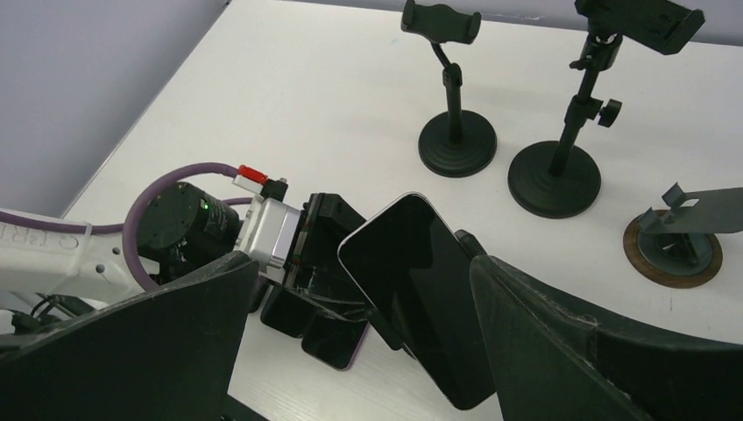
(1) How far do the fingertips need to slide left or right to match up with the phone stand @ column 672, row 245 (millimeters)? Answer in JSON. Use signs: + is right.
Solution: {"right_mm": 346}
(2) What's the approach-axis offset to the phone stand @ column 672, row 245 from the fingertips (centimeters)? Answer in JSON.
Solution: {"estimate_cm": 16.0}
